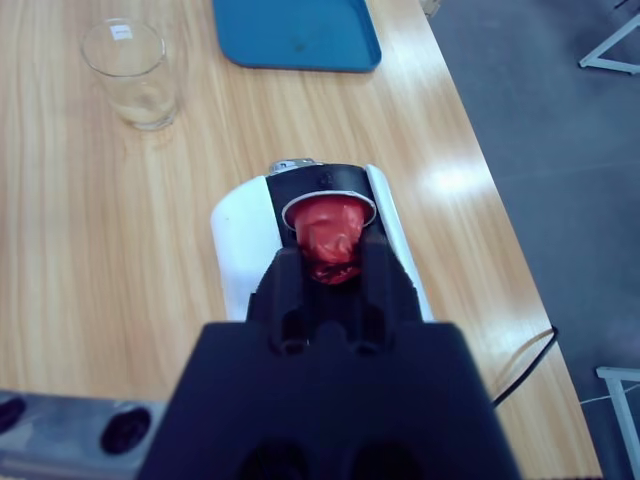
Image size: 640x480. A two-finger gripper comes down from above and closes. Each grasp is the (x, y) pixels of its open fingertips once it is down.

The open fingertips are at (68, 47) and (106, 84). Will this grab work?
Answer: No

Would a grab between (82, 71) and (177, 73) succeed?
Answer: Yes

